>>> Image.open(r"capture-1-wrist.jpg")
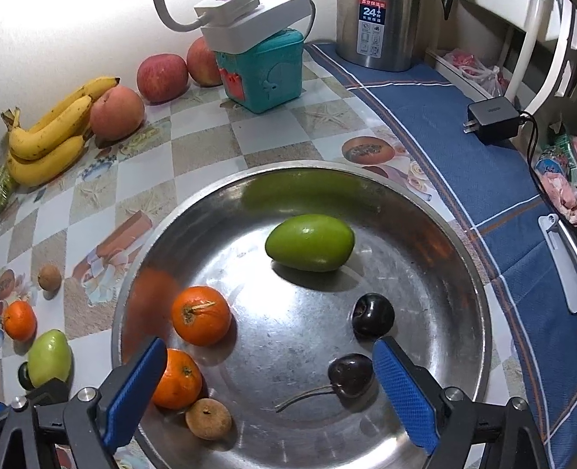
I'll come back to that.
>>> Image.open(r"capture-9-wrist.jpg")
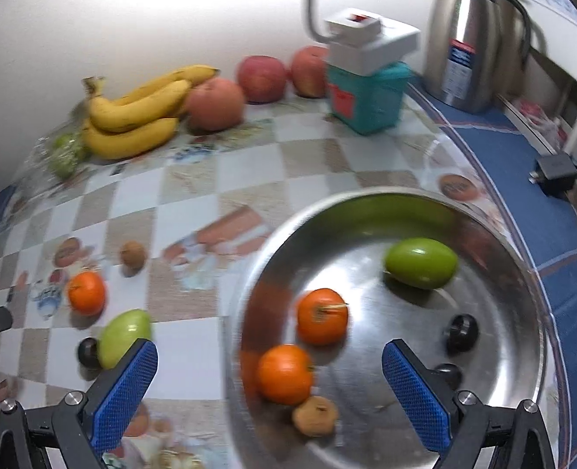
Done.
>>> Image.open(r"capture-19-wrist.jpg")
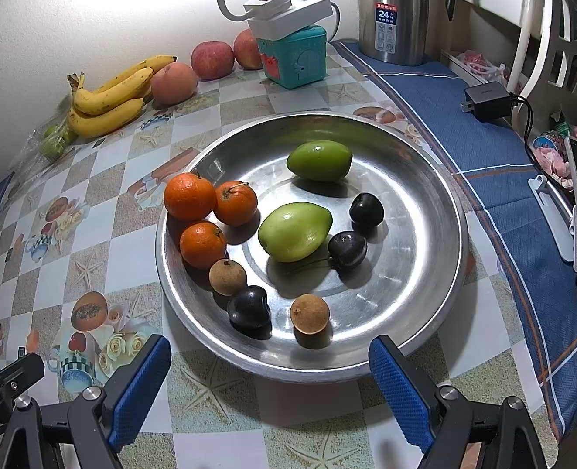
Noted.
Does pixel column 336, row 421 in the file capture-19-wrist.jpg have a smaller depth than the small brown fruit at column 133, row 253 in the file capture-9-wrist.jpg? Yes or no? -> yes
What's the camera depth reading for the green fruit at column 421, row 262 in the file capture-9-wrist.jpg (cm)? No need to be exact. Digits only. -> 16
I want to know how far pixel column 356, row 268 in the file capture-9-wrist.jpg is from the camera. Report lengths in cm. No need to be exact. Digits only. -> 20
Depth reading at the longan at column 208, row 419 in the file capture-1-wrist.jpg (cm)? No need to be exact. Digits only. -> 12
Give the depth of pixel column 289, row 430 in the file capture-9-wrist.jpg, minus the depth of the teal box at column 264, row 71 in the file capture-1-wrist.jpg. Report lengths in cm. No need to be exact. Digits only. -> -10
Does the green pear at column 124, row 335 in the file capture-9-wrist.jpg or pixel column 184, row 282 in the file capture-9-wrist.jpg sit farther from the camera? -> pixel column 184, row 282 in the file capture-9-wrist.jpg
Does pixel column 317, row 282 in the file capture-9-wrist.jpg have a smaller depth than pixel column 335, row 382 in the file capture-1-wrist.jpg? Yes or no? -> no
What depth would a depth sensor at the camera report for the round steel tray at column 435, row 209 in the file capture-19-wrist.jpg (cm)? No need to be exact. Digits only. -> 19
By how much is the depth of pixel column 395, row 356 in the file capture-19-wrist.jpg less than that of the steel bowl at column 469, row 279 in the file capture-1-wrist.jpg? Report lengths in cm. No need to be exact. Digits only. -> 5
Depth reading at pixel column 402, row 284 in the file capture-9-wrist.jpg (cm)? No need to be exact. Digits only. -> 19
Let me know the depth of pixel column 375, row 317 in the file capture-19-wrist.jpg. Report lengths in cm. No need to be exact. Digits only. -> 17
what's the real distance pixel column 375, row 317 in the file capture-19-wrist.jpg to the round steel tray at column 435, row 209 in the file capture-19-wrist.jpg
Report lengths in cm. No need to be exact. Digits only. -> 10
